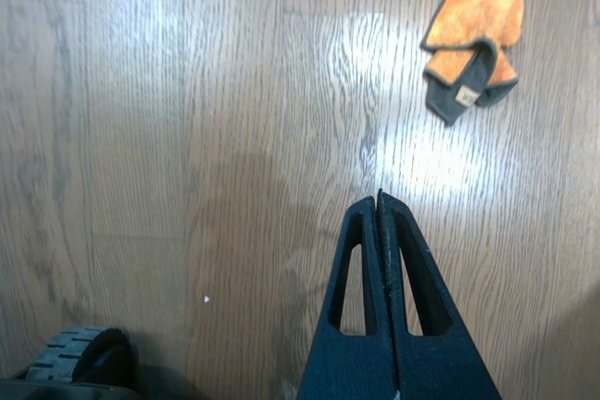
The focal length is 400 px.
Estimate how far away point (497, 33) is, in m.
0.448
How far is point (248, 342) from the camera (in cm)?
55.3
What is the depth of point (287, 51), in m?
0.506
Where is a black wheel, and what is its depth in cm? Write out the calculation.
Position in the image: (87, 354)
Opposite edges: (41, 352), (135, 358)
Size in pixels = √((135 − 41)² + (358 − 352)²) = 94 px
Actual size ≈ 11.6 cm
Distance from the camera = focal length × actual size / size in pixels = 400 × 11.6 / 94 = 49.4 cm
